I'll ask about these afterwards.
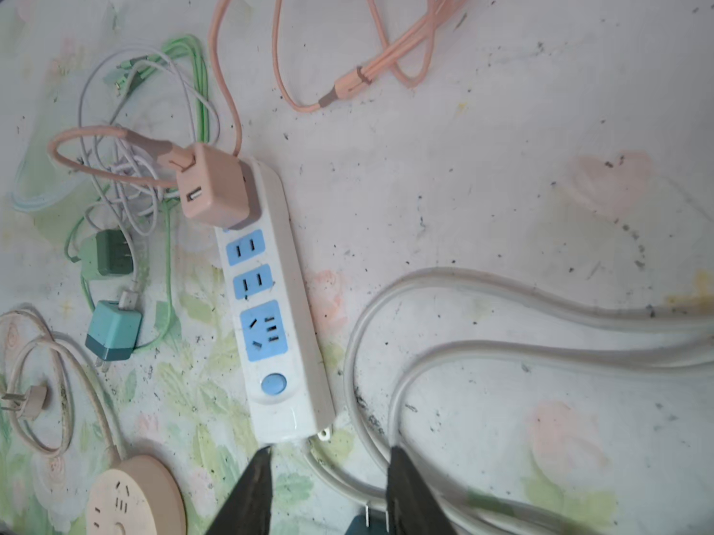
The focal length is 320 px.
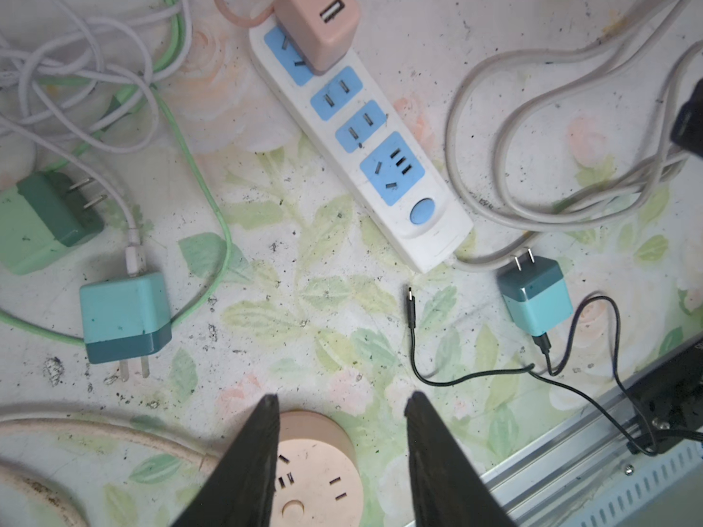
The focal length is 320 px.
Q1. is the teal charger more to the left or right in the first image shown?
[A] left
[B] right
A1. A

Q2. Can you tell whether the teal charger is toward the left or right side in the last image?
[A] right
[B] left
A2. A

